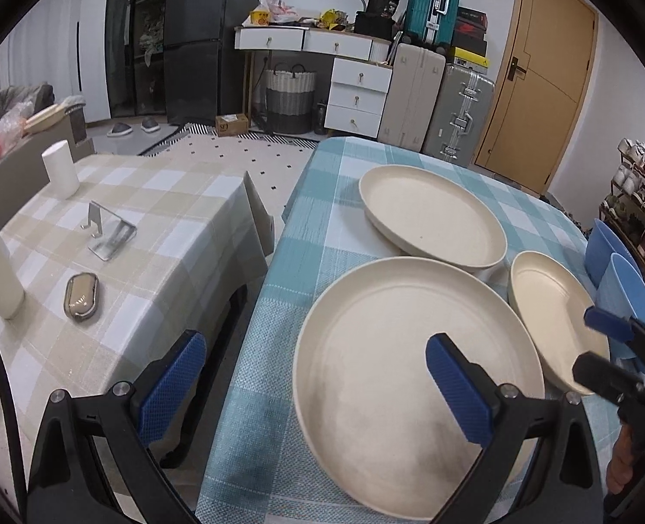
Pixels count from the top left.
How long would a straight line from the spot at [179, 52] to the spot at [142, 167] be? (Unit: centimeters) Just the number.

188.5

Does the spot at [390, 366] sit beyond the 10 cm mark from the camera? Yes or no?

yes

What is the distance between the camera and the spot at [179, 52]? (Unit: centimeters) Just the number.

144.6

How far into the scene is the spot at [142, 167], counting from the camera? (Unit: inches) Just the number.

21.8

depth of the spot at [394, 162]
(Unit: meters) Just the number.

0.499

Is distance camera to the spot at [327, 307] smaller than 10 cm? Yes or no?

no

